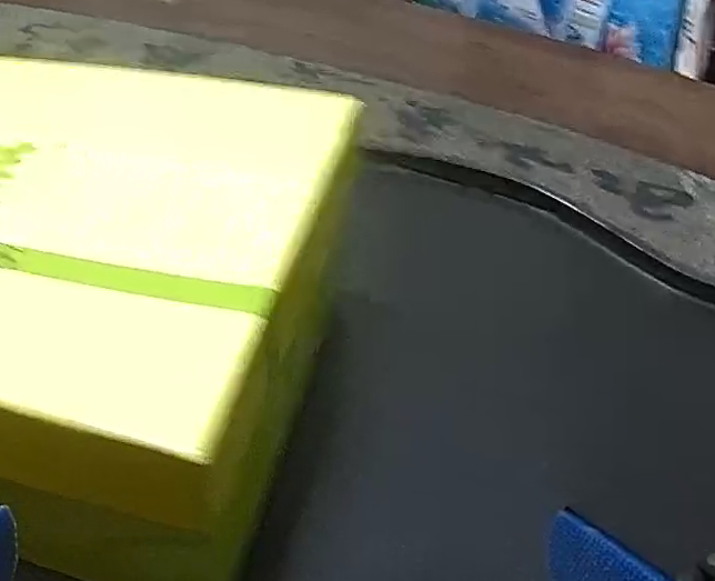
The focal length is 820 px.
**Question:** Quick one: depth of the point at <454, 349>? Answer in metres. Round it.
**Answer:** 0.37 metres

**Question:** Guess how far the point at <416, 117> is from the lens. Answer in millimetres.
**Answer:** 508 millimetres

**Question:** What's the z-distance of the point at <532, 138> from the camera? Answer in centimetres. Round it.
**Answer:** 50 centimetres

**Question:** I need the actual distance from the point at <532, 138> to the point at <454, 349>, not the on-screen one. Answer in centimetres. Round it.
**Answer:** 19 centimetres

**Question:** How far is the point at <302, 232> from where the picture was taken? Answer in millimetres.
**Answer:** 260 millimetres

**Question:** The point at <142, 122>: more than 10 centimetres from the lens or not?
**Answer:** yes

